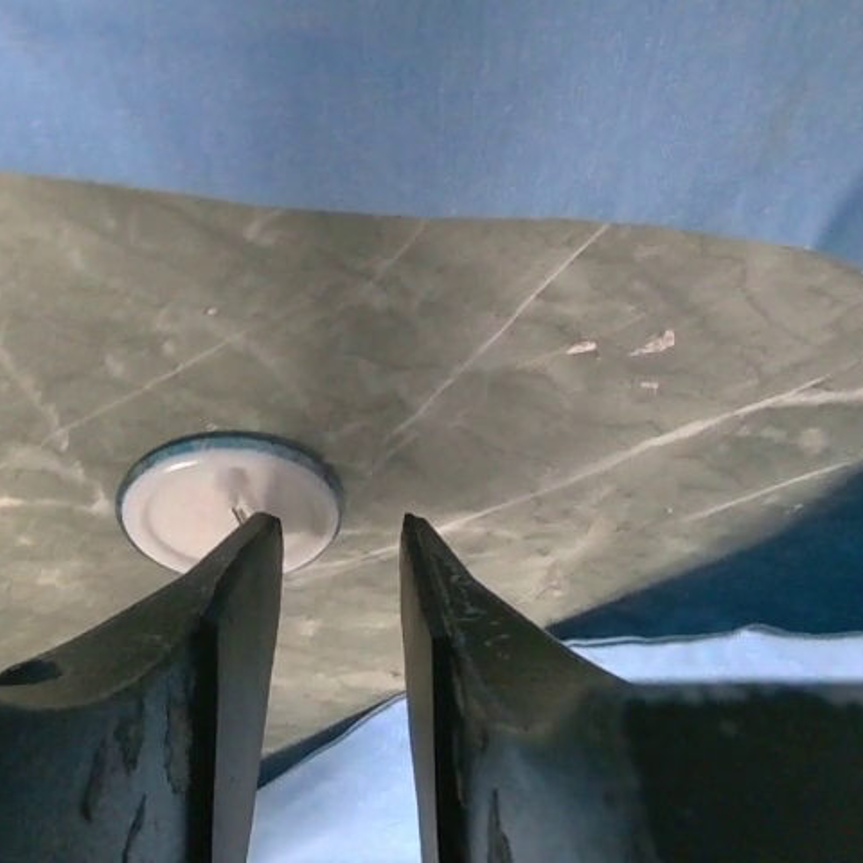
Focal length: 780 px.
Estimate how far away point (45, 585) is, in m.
0.168
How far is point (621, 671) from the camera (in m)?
0.185
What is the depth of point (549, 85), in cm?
8.9
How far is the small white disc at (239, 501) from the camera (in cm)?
14.8
